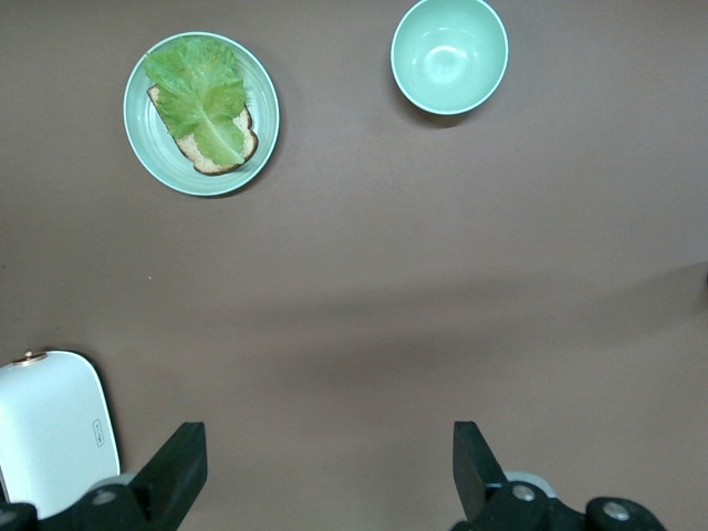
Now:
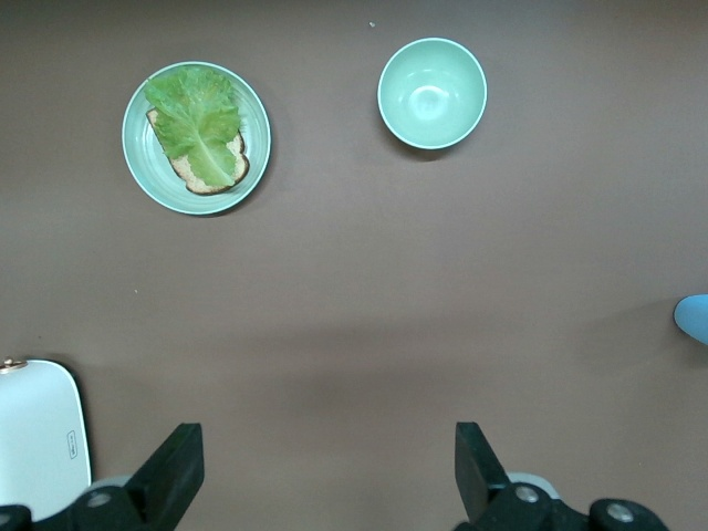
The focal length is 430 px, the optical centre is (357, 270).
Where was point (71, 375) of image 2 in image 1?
[91, 365]
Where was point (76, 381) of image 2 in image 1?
[97, 370]
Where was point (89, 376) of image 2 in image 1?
[109, 365]
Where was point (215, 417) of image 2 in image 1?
[234, 401]
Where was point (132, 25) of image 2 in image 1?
out of view
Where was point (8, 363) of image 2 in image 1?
[28, 355]
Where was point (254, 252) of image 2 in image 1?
[268, 232]
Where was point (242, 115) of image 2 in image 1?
[248, 88]
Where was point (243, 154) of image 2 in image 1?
[251, 129]
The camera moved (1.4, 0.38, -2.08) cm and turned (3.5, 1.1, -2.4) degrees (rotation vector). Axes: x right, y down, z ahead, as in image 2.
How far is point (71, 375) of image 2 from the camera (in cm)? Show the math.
In image 1: (91, 365)
Lens distortion: small
With the camera's turn undone = (91, 365) rotated by (-3.5, -1.1, 2.4) degrees = (71, 383)
Shift in y = 383 − 375 = 8 px, too small to triangulate
Estimated depth ≈ 62.8 cm
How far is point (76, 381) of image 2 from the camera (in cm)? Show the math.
In image 1: (97, 370)
Lens distortion: small
With the camera's turn undone = (97, 370) rotated by (-3.5, -1.1, 2.4) degrees = (77, 388)
Shift in y = 388 − 381 = 7 px, too small to triangulate
Estimated depth ≈ 62.9 cm
